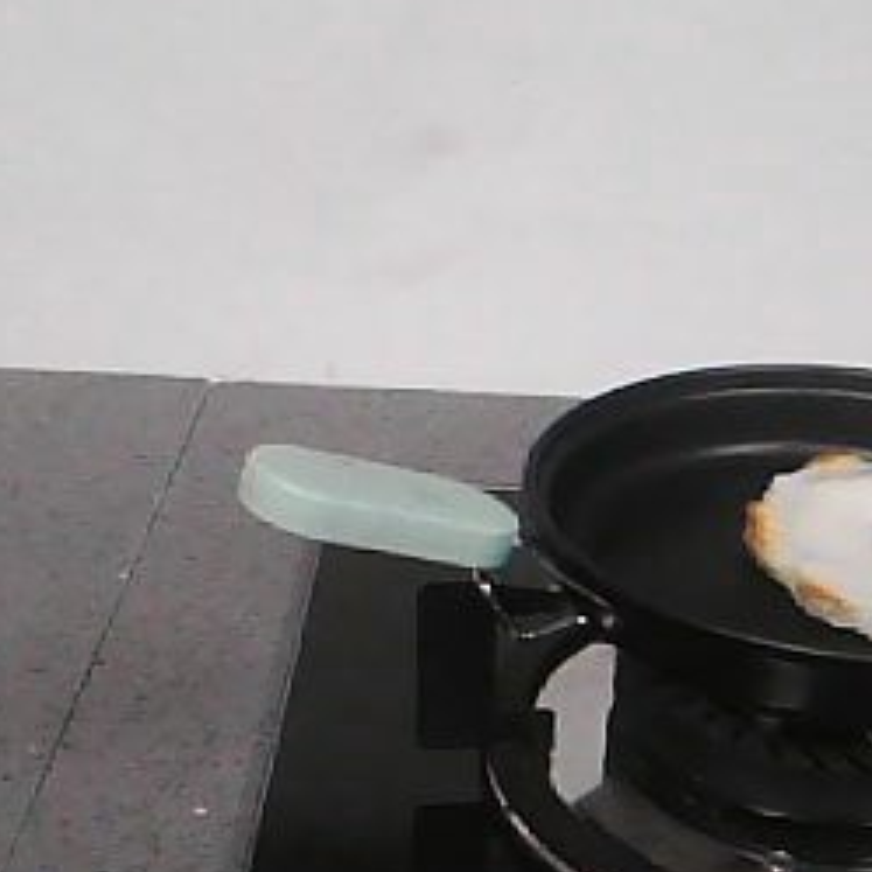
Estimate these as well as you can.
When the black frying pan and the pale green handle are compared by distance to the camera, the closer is the pale green handle.
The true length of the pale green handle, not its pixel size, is 6.3 cm.
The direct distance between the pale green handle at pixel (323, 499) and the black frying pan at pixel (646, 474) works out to 15.0 cm.
